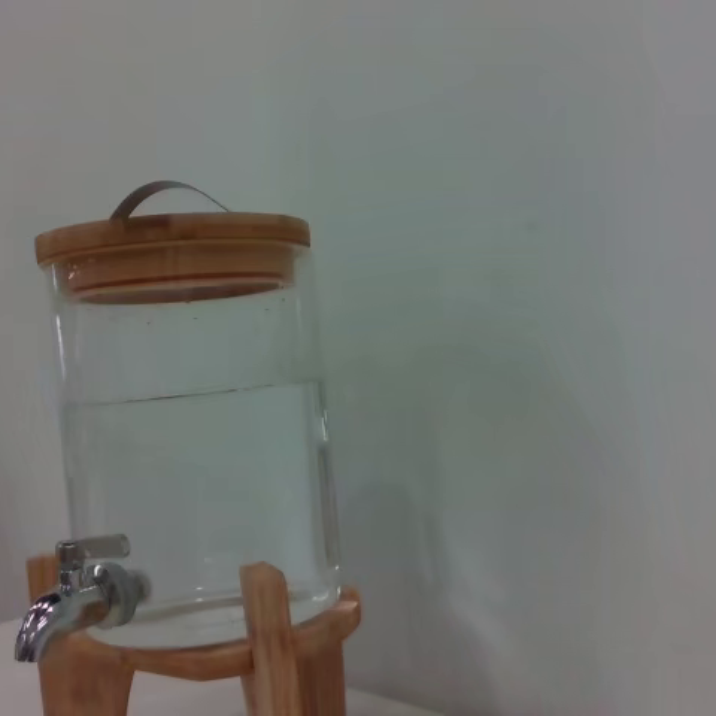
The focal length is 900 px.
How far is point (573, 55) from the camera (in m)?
0.50
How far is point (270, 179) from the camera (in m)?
0.68
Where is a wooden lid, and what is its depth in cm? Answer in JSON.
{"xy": [172, 246], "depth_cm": 44.6}
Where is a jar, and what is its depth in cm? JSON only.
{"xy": [191, 449], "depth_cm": 45.7}
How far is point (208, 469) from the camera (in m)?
0.46
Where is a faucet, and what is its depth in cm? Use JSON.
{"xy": [72, 601], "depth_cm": 45.2}
